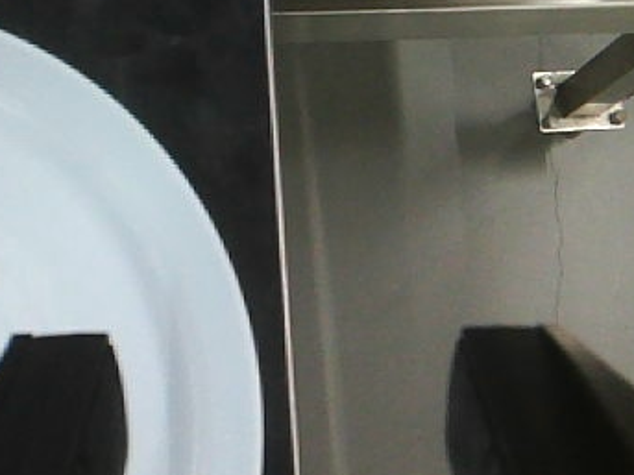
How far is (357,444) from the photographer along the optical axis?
1.055m

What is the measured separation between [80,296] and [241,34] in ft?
0.254

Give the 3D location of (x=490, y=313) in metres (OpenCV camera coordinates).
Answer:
(0.204, 0.088, 1.104)

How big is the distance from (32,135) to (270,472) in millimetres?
93

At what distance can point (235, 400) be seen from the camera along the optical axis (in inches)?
7.74

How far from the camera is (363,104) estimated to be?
1.152m

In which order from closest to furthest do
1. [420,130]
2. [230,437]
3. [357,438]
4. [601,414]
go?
[601,414]
[230,437]
[357,438]
[420,130]

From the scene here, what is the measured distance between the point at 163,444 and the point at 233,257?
4.4 centimetres

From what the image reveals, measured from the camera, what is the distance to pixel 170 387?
204mm

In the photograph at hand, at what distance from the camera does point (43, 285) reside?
206 millimetres

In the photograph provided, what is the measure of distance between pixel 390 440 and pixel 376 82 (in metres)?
0.437

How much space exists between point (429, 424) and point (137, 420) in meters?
0.897

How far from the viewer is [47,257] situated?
20.7cm

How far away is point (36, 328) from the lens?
0.678ft

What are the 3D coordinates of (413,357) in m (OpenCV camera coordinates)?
(0.110, 0.137, 1.080)

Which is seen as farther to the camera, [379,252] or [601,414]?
[379,252]

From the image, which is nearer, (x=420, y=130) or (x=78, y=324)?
(x=78, y=324)

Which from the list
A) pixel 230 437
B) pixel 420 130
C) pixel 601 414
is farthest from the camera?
pixel 420 130

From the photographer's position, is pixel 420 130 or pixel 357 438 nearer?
pixel 357 438

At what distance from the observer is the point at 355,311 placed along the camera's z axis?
108.7 cm

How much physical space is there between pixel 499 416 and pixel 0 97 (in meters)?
0.151

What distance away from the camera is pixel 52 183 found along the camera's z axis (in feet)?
0.689

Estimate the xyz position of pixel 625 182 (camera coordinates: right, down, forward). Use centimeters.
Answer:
(38.3, -7.1, 116.1)
